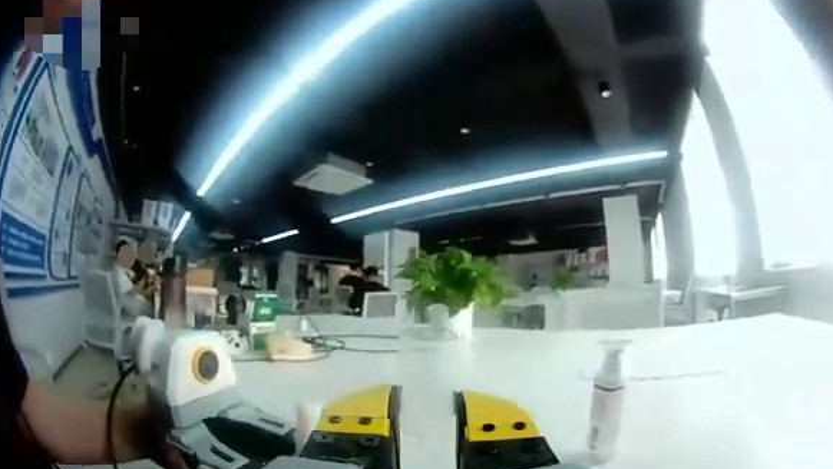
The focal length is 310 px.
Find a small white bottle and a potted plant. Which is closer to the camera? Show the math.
Small white bottle: pixel (608, 379), depth ≈ 22.5 cm
Potted plant: pixel (456, 278), depth ≈ 94.6 cm
Compare the depths: 22.5 < 94.6
Answer: small white bottle
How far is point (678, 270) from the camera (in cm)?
368.6
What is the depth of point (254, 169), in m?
3.739
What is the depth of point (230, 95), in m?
2.276
